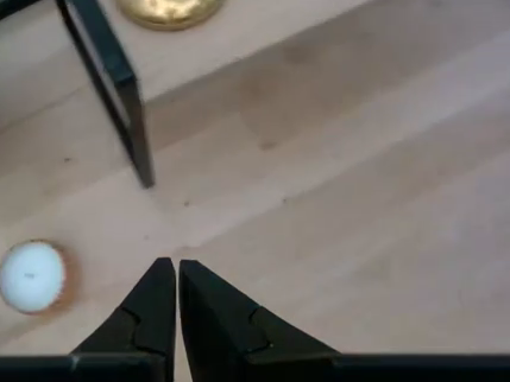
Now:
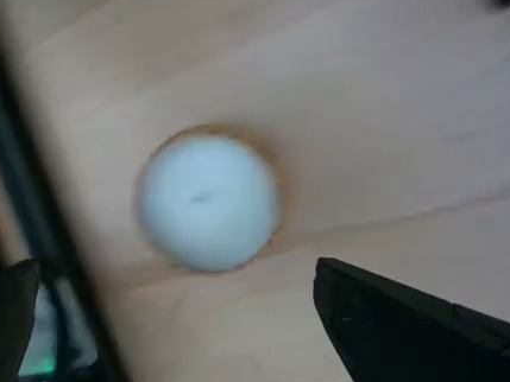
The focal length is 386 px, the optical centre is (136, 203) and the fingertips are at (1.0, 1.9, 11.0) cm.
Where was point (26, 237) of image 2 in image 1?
out of view
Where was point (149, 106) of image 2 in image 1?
[5, 232]
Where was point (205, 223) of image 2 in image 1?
[29, 287]
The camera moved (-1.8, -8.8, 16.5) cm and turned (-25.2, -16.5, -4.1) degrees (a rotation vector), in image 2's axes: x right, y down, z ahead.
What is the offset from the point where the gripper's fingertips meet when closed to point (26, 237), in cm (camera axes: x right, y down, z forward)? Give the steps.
In image 1: out of view, so can't triangulate
Estimated depth ≈ 22.8 cm
Right of the camera = (x - centre x) * depth / focal length = (26 - 136) * 22.8 / 386 = -6.5 cm
Down from the camera = (y - centre y) * depth / focal length = (237 - 203) * 22.8 / 386 = 2.0 cm
Offset = (right, down, depth) - fingertips = (-6.5, 2.0, 22.8) - (1.0, 1.9, 11.0) = (-7.5, 0.1, 11.8) cm
If I closed now, would that point be between the fingertips? no
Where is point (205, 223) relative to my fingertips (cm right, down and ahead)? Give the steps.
In image 1: (29, 287)
Lens distortion: small
Corrected for the turn = (29, 287) rotated by (25.2, 16.5, 4.1) degrees = (145, 110)
Shift in y = 110 - 223 = -113 px
Pixels from centre = 110 - 203 = -93 px
Depth = (focal length * move down - pixels from centre * move ahead) / shift = (386 * (-8.8) - (-93) * 16.5) / (-113) = (-3396.8 - (-1534.5)) / (-113) = -1862.3 / (-113) = 16.5 cm
Right of the camera = (x - centre x) * depth / focal length = (205 - 136) * 16.5 / 386 = 2.9 cm
Down from the camera = (y - centre y) * depth / focal length = (223 - 203) * 16.5 / 386 = 0.9 cm
Offset = (right, down, depth) - fingertips = (2.9, 0.9, 16.5) - (1.0, 1.9, 11.0) = (1.9, -1.0, 5.5) cm
If I closed now, would that point be between the fingertips? no
